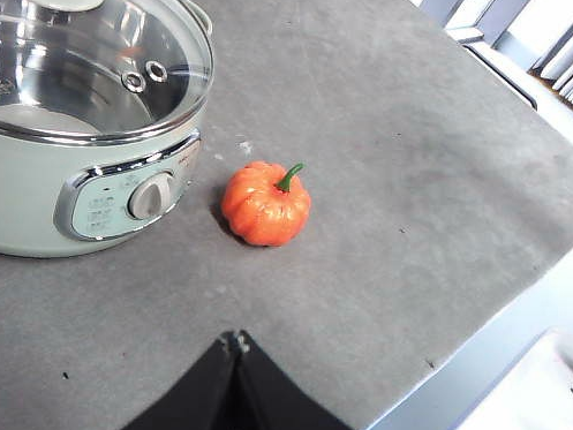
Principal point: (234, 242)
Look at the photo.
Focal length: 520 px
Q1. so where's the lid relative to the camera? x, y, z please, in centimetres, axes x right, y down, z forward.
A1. (-18.4, -15.3, 45.7)

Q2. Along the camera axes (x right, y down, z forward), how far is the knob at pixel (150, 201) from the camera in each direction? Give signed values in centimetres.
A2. (-6.1, -3.0, 38.2)

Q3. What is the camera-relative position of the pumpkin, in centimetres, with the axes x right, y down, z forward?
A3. (2.8, -3.4, 47.0)

